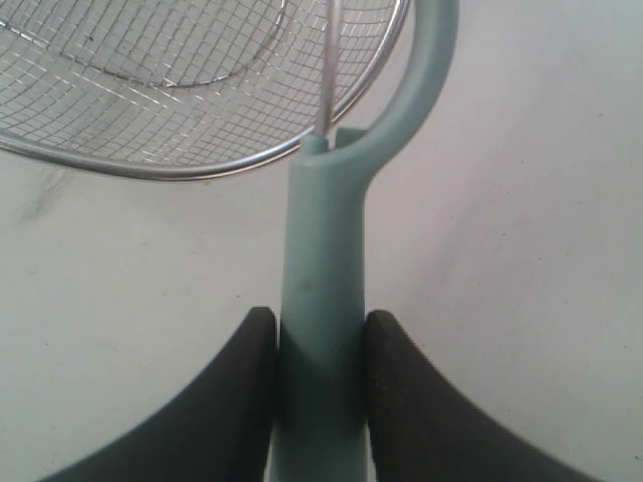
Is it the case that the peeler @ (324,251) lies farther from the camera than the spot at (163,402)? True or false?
False
